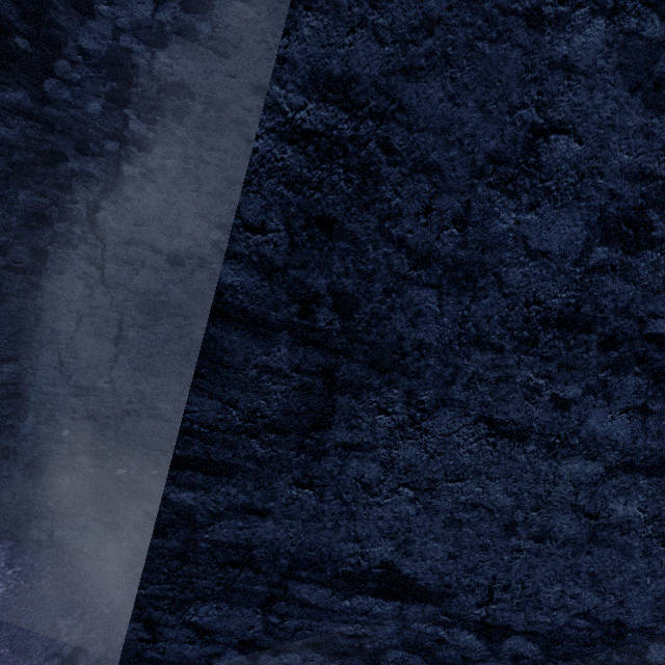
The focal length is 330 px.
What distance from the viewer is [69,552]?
163 inches

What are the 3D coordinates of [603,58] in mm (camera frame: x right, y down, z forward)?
(860, -870, 1057)

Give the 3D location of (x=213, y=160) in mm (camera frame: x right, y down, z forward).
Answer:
(-1194, -1726, 3338)

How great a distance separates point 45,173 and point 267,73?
2373 millimetres

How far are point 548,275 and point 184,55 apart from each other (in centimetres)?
377

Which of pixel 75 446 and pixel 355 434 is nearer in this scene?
pixel 355 434

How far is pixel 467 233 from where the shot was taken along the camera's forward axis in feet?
3.76

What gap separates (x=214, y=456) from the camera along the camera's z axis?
4.17 feet

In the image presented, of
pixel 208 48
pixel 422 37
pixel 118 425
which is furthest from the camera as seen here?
pixel 118 425

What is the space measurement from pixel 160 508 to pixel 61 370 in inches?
132

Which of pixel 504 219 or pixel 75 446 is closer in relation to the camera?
pixel 504 219

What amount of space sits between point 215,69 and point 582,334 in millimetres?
3776

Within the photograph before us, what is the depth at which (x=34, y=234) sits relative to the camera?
336 centimetres

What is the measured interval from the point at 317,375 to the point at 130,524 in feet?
14.4

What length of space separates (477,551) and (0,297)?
4.62 meters

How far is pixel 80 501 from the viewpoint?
402 cm

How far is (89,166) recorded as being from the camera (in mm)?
3277

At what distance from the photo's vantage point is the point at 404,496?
4.45 feet

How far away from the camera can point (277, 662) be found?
1.50 metres

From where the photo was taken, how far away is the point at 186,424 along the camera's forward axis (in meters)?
1.24

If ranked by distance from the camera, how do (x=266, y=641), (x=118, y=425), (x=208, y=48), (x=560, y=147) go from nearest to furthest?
(x=560, y=147)
(x=266, y=641)
(x=208, y=48)
(x=118, y=425)

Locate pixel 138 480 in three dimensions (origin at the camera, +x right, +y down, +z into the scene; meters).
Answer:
(-2.33, 1.78, 4.00)

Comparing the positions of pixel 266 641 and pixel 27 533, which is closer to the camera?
pixel 266 641
